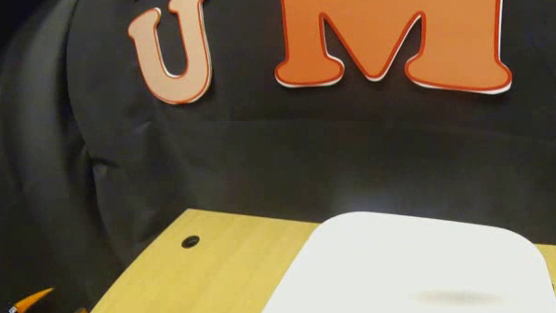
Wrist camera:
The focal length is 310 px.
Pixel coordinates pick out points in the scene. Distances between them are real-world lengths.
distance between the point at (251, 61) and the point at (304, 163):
9.4 in
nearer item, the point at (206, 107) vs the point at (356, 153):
the point at (356, 153)
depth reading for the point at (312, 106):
18.8 in
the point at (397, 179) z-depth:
18.8 in
